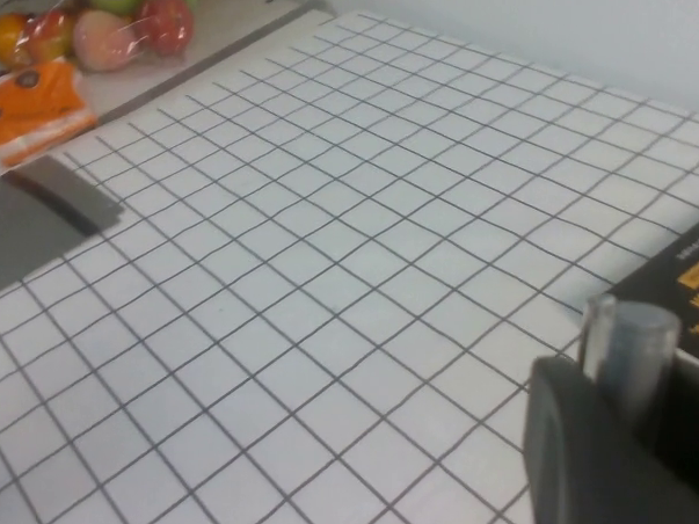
Query: Let me know the depth of the point at (x=259, y=210).
A. 65.3 centimetres B. 44.3 centimetres
Result: A
Query: How far away from the viewer does the point at (x=128, y=366) sit?
A. 81.8 centimetres B. 33.2 centimetres C. 52.1 centimetres D. 21.1 centimetres
Result: C
Query: Quick sanity check: the point at (x=394, y=160) more than 40 centimetres out from the camera?
A. Yes B. No
Result: A
Query: Looking at this photo, is the point at (x=29, y=310) farther from the camera than the point at (x=518, y=427)?
A. Yes B. No
Result: A
Query: I want to know how far the point at (x=250, y=161) is from the camera.
A. 72.2 centimetres B. 132.6 centimetres C. 243.7 centimetres
Result: A
Query: Give the depth of the point at (x=394, y=180) relative to the camera.
A. 33.0 centimetres B. 65.9 centimetres
Result: B
Query: Give the 3D distance separating the point at (x=394, y=180) and the point at (x=250, y=161).
A. 23.2 centimetres B. 15.9 centimetres C. 7.5 centimetres D. 10.9 centimetres
Result: B
